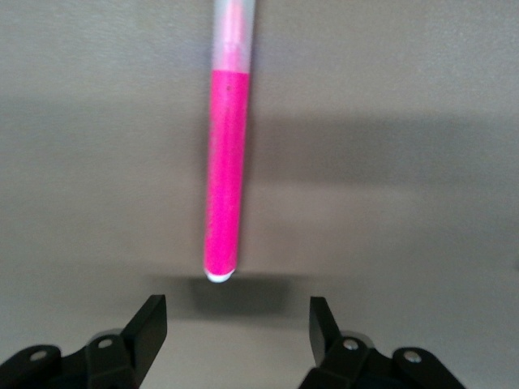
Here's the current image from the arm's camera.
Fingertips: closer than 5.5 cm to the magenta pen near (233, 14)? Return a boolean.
false
